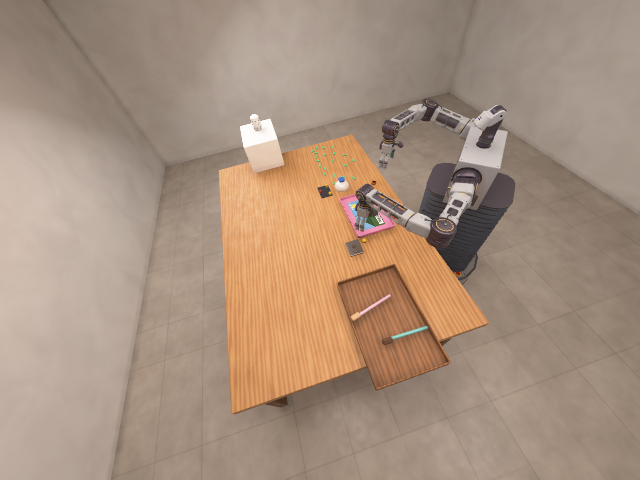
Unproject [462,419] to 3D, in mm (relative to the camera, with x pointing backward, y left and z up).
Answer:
(-1570, -916, -1153)

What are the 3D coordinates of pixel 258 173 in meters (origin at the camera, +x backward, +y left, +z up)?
(-2.144, 0.539, 0.583)

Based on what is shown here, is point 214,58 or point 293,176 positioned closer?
point 293,176

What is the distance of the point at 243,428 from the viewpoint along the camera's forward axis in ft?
5.486

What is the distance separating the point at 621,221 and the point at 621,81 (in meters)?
1.247

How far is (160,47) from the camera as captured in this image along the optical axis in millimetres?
2720

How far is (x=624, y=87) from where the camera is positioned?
7.082 ft

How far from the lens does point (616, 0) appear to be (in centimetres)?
205.7

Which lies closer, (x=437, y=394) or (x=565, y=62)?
(x=437, y=394)

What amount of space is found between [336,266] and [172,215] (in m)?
2.530

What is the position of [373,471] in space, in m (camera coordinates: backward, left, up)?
(-1.473, -0.322, -1.395)

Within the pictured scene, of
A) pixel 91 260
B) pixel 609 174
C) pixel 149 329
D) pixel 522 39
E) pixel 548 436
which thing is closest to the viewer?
pixel 548 436

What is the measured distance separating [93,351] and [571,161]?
15.737 feet

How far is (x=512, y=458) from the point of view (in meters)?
1.440

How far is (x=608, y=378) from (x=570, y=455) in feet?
1.942

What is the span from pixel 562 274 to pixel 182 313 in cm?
332.5

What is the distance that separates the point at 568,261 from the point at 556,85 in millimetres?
1965

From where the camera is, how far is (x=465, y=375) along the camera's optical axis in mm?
1710

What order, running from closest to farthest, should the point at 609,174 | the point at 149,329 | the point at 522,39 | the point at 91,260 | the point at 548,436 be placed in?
the point at 548,436
the point at 91,260
the point at 149,329
the point at 609,174
the point at 522,39

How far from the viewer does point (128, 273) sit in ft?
7.532

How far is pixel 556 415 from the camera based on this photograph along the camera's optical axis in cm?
153.1

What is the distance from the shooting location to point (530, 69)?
2.834 m

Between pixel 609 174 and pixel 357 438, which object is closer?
pixel 357 438
